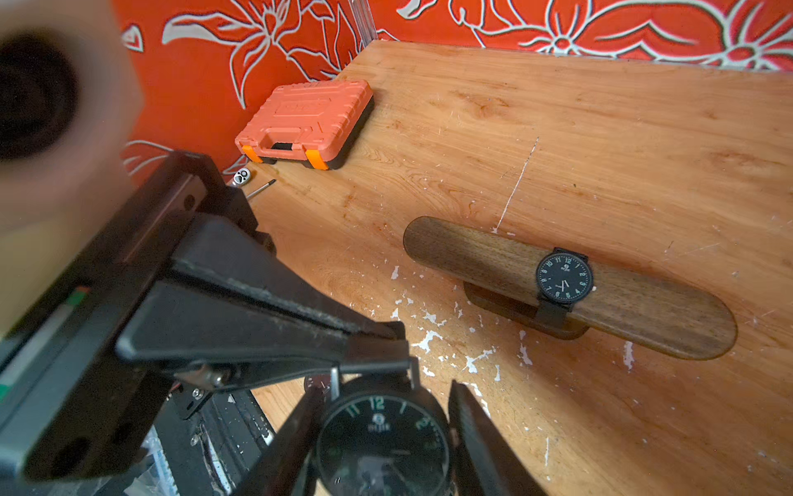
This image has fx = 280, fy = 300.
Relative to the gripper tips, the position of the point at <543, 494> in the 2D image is lower.
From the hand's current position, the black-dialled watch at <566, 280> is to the right.
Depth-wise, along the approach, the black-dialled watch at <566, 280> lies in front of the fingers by 12.0 cm.
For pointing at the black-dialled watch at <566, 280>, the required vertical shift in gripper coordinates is down.
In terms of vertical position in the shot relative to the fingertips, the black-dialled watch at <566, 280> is further up.
